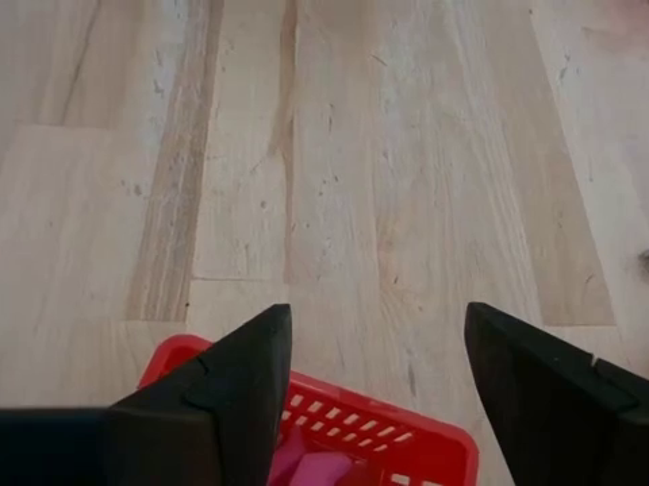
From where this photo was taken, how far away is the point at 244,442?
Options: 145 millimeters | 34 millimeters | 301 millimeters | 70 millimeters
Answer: 70 millimeters
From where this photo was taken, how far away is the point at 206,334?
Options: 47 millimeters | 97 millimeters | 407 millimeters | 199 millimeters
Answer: 199 millimeters
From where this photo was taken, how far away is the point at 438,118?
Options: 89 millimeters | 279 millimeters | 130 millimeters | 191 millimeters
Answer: 279 millimeters
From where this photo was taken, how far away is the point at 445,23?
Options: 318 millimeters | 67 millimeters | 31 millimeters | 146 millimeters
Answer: 318 millimeters
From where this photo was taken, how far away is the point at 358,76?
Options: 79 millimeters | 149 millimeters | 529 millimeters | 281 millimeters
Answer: 281 millimeters
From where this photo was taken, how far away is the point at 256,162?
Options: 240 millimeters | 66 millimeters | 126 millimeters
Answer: 240 millimeters
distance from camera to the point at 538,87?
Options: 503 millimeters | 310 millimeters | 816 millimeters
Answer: 310 millimeters
